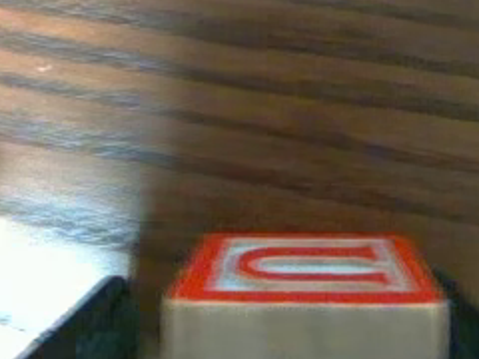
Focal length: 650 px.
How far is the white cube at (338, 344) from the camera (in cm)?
6.9
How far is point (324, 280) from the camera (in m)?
0.077
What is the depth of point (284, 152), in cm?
9.9
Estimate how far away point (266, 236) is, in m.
0.097
